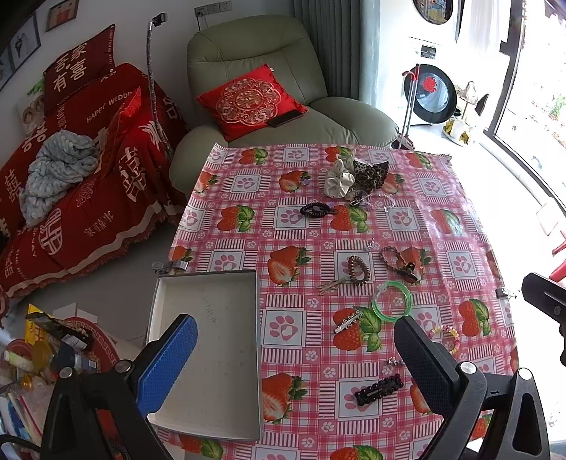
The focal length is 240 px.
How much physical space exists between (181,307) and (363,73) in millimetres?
1280

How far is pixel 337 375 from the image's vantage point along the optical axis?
31.6 centimetres

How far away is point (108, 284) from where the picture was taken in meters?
1.081

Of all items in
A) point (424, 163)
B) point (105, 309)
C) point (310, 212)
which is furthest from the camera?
point (105, 309)

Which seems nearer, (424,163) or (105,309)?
(424,163)

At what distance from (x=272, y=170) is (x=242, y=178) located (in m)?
0.085

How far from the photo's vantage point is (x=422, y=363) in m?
0.072

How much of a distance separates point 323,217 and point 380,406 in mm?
396

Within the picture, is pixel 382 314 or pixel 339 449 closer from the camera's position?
pixel 339 449

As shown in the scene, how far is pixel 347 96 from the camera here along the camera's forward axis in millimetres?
1175

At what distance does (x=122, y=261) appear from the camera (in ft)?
3.825

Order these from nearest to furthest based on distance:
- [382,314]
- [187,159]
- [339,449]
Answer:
[339,449] → [382,314] → [187,159]

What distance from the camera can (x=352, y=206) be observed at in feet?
1.736

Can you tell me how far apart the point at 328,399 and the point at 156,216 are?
3.629 ft

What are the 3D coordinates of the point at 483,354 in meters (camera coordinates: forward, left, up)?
(0.277, -0.381, -0.229)

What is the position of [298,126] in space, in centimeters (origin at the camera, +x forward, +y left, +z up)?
(96.0, -6.2, 45.5)

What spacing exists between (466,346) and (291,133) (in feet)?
3.081

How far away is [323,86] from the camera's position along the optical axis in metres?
1.219

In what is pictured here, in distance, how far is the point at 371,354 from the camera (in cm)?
32.9

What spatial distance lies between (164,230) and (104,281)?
0.514m

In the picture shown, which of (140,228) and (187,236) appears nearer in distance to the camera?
(187,236)

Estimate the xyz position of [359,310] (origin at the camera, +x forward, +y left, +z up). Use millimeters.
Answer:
(378, -133, -139)

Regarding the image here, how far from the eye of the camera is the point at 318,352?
0.343m
